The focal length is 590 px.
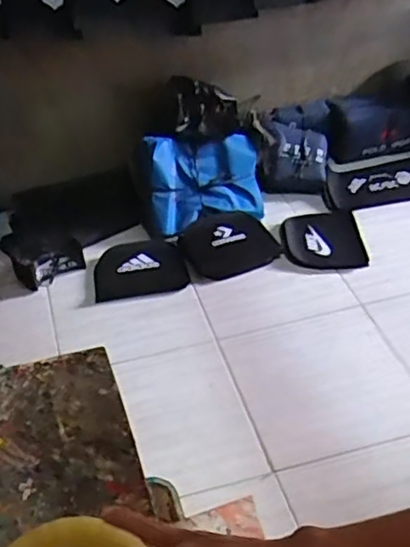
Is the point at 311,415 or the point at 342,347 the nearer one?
the point at 311,415

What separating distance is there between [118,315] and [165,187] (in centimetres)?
43.0

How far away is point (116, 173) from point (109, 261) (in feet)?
1.187

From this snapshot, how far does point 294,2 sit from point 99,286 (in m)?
0.931

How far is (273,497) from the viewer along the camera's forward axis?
117.0 centimetres

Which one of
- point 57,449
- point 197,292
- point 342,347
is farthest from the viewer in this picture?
point 197,292

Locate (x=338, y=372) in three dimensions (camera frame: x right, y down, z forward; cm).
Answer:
(30.6, 23.1, 137.0)

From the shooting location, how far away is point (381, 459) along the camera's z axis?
1.225m

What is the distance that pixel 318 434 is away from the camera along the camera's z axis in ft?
4.148

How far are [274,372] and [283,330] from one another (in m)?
0.138

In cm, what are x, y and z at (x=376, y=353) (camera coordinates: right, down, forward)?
(40.3, 19.3, 141.5)

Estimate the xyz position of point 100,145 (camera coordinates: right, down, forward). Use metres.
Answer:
(-0.321, -0.385, 1.825)

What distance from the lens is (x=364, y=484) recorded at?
1.188 metres

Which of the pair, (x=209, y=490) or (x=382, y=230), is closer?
(x=209, y=490)

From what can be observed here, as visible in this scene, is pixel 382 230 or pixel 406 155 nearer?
pixel 382 230

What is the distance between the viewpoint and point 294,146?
6.150 ft

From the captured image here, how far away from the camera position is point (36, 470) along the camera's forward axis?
51.0cm

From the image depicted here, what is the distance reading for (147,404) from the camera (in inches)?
50.23

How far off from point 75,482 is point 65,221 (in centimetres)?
154.0

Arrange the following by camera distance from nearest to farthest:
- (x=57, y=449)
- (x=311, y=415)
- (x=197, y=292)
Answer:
(x=57, y=449)
(x=311, y=415)
(x=197, y=292)

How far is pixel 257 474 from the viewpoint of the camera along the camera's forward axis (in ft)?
3.922

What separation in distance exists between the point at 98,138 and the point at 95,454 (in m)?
1.423

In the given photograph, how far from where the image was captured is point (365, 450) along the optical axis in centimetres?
123.9
